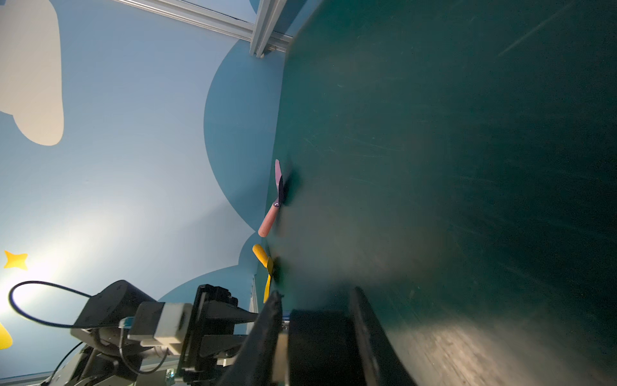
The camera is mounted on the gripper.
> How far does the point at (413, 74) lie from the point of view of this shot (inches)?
roughly 5.9 inches
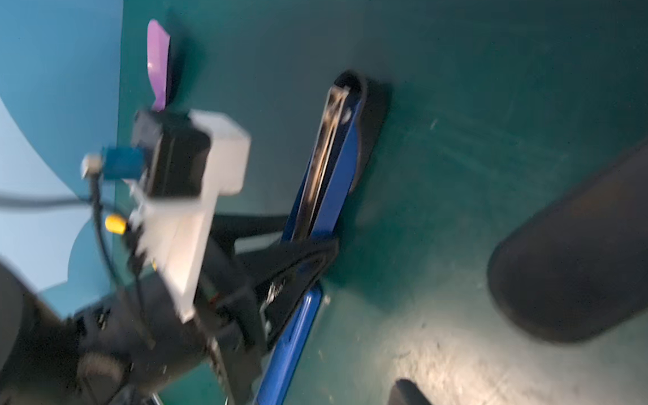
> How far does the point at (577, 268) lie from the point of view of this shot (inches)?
roughly 4.0 inches
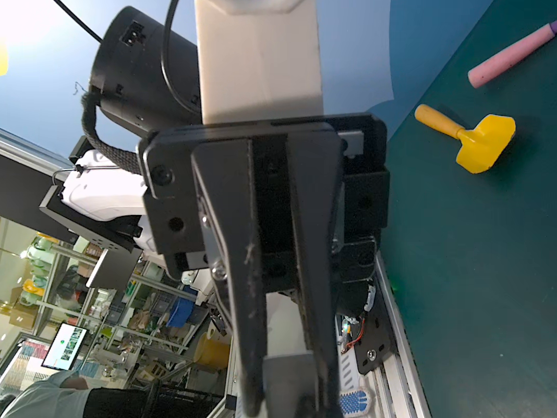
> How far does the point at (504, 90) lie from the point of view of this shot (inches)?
roughly 17.3 inches
